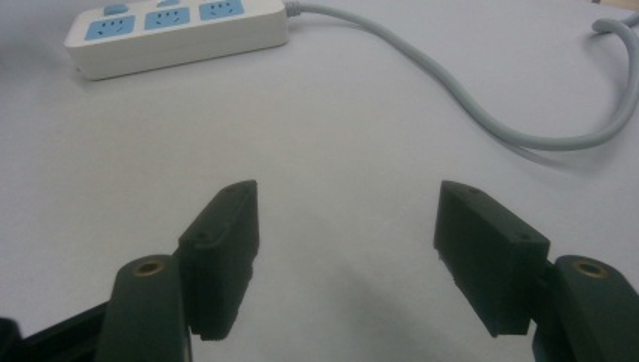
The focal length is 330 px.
### how far is pixel [416, 64] from pixel [122, 121] in real life
209 millimetres

### How far off is pixel [537, 68] from whoever took this picture?
238 millimetres

### quick q: pixel [460, 44] farther from cam than pixel [523, 172]? Yes or no?
yes

### I need to know if pixel [416, 64] is closer than 100 millimetres to the camera. Yes or no?
no

### Give the depth of pixel [137, 196] relative to the camera.
173 millimetres

### How far is pixel [137, 196] to pixel [376, 153]?
132 millimetres

